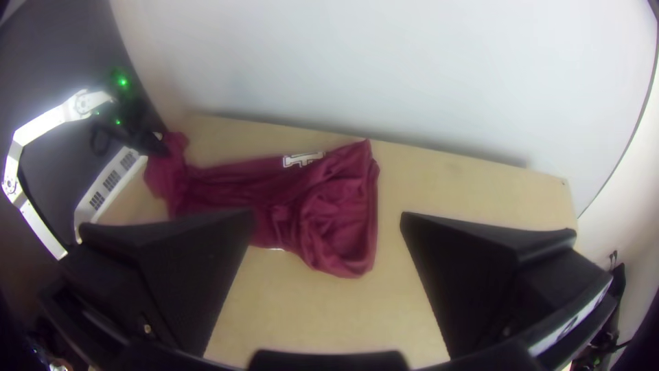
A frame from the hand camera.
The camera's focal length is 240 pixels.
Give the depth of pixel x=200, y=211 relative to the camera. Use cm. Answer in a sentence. The camera is separated from pixel x=200, y=211 by 45 centimetres.
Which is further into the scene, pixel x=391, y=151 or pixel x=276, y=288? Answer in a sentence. Comparing pixel x=391, y=151 with pixel x=276, y=288, the object at greater depth is pixel x=391, y=151.
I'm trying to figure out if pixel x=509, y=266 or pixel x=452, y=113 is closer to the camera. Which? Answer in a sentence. The nearer to the camera, of pixel x=509, y=266 and pixel x=452, y=113, is pixel x=509, y=266.
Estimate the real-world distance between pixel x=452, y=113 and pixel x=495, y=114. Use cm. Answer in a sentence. Between pixel x=452, y=113 and pixel x=495, y=114, the distance is 11 centimetres.
